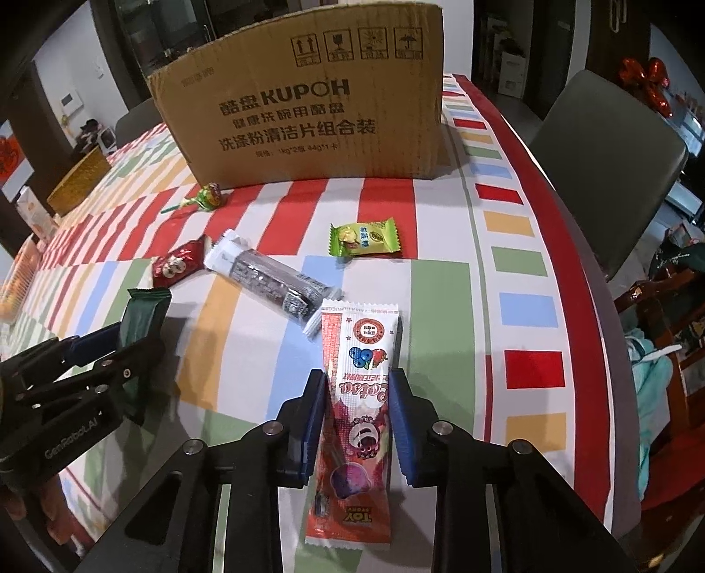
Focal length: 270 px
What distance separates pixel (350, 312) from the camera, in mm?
Around 121 mm.
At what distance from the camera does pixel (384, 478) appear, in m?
I'd estimate 0.097 m.
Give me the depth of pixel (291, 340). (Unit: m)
Maybe 0.149 m.
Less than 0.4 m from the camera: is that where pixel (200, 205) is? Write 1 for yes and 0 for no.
1
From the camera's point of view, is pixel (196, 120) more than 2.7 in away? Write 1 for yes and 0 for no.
1
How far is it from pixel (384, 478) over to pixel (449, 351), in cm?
roughly 7.2 cm
